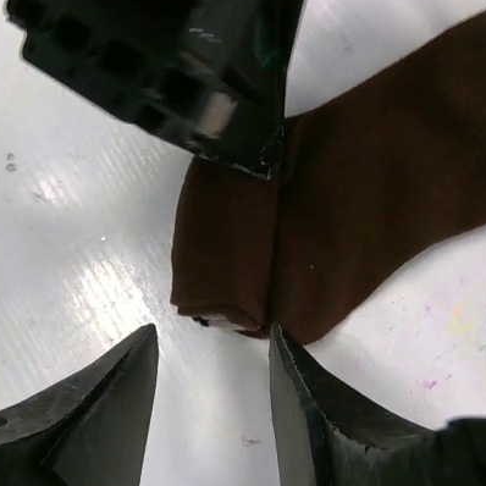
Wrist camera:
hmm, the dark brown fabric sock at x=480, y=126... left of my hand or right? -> In the photo, the dark brown fabric sock at x=480, y=126 is found to the right of the gripper.
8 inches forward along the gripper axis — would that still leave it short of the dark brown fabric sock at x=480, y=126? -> Nope
